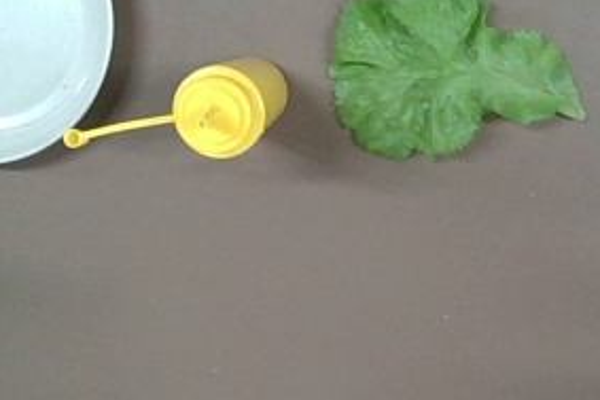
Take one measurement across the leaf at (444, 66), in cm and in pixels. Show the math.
Actual size ≈ 14.8 cm
Endpoints: (334, 88), (555, 45)
Apparent size = √((555 - 334)² + (88 - 45)²) = 225 px
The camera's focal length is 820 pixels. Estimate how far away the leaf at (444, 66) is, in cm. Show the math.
Distance from the camera = focal length × actual size / apparent size = 820 × 14.8 / 225 = 53.9 cm
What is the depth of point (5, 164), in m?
0.579
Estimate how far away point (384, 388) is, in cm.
60.8
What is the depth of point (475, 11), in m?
0.528
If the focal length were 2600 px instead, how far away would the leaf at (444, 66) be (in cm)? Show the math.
Distance from the camera = focal length × actual size / apparent size = 2600 × 14.8 / 225 = 171.0 cm
